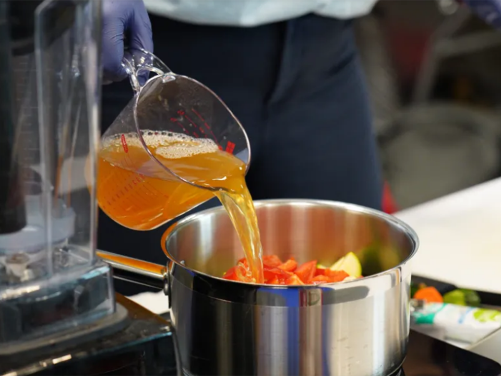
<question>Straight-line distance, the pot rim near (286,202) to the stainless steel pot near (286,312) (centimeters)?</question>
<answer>23.3 cm or so.</answer>
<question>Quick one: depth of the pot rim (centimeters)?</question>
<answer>Roughly 109.9 cm.</answer>
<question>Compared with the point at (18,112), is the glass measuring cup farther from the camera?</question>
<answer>yes</answer>
